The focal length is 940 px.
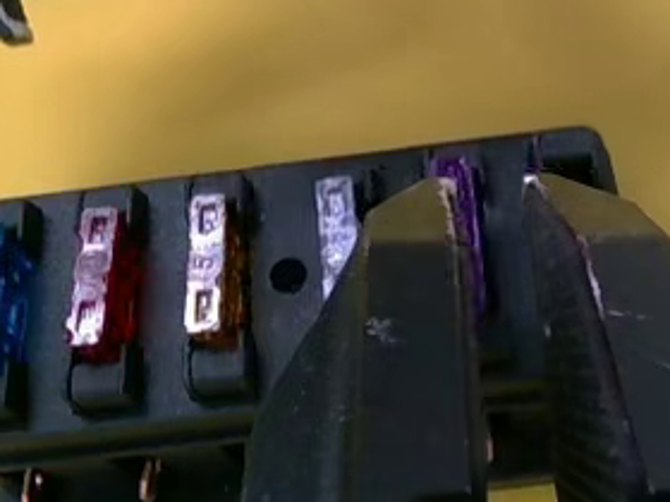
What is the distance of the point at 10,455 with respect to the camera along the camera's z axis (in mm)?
122

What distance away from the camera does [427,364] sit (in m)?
0.066

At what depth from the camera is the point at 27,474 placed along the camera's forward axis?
13.0 centimetres

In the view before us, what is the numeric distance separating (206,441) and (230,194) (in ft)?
0.103

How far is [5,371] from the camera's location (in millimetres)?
120

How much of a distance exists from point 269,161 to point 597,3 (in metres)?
0.063

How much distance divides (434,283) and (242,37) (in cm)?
10.4

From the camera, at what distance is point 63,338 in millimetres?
125

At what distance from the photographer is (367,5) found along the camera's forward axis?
0.540 feet

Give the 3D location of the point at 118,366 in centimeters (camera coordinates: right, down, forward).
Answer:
(-2.6, 1.4, 11.9)

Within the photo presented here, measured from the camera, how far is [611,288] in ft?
0.234

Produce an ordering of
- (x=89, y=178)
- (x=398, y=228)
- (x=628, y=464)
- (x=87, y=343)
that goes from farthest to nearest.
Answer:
(x=89, y=178)
(x=87, y=343)
(x=398, y=228)
(x=628, y=464)

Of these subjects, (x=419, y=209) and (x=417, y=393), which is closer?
(x=417, y=393)

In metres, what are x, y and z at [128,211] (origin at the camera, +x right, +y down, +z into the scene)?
(-0.027, -0.005, 0.127)

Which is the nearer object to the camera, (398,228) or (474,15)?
(398,228)

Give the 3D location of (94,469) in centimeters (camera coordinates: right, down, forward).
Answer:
(-3.1, 2.8, 12.9)

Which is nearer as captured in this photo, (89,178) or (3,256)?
(3,256)

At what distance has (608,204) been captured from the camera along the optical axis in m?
0.085

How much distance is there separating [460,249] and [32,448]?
0.068m

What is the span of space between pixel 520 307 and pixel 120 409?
0.167 feet

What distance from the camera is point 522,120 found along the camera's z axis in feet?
0.497

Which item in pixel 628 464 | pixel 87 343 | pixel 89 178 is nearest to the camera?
pixel 628 464
